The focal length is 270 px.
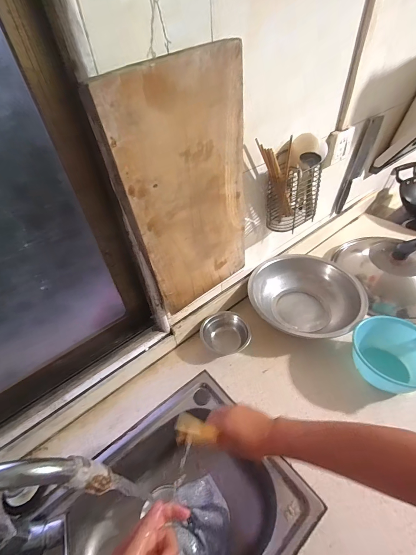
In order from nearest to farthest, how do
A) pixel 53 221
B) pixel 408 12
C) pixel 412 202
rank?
pixel 53 221, pixel 408 12, pixel 412 202

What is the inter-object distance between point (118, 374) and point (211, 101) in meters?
0.613

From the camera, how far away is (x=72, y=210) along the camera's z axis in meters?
0.493

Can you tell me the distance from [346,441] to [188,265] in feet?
1.313

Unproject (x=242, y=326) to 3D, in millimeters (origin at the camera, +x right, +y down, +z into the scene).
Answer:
(95, 135, 742)

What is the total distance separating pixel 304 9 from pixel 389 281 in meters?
0.743

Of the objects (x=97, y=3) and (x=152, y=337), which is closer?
(x=97, y=3)

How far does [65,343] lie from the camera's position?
0.647m

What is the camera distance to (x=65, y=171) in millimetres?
444

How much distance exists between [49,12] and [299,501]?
0.830 meters

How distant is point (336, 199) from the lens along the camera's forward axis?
98.9 cm

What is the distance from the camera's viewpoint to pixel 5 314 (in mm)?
513

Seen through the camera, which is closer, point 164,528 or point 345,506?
point 164,528

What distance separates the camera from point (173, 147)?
0.414 metres

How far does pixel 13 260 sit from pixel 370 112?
3.376ft

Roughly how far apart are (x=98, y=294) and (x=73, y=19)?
49.8cm

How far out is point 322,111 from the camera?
0.686 meters

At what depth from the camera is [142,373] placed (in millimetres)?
712

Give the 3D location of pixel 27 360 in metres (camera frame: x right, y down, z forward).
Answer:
(-0.406, 0.187, 0.607)

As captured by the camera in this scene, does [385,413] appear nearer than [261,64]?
No

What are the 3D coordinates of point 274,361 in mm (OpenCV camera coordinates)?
(175, 220, 706)

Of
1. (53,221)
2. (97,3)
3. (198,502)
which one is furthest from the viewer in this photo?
(198,502)

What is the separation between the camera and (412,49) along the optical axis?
0.787 meters
